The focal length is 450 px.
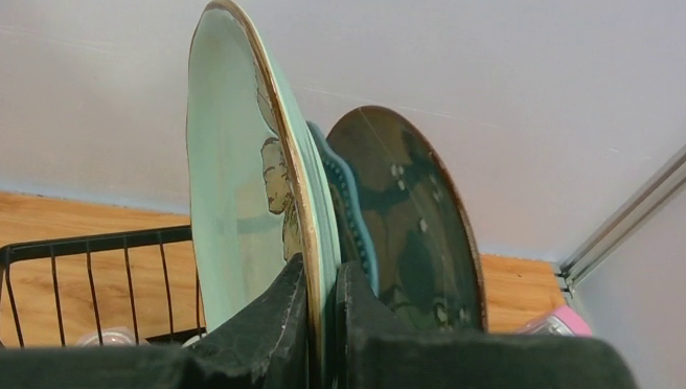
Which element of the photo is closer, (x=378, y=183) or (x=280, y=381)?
(x=280, y=381)

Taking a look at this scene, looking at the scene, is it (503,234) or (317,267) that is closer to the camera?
(317,267)

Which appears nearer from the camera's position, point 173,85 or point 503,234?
point 173,85

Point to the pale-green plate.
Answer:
(231, 172)

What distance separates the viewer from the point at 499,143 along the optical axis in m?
0.590

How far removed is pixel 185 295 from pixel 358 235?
0.448 metres

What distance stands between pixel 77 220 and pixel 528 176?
0.622 metres

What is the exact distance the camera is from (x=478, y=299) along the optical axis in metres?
0.183

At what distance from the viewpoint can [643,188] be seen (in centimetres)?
65.4

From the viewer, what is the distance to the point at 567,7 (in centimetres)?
46.6

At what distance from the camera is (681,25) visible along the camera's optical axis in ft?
1.585

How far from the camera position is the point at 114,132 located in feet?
1.814

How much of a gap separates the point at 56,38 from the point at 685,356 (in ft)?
2.765

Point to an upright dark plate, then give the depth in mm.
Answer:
[418, 214], 205 mm

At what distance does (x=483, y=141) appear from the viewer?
588mm

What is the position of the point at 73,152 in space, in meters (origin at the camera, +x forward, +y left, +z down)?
(0.571, 0.343, -0.054)

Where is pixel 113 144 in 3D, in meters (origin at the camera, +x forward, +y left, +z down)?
(0.567, 0.289, -0.062)

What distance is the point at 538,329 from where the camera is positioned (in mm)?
435

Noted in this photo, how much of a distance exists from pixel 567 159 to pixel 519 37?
0.213 meters
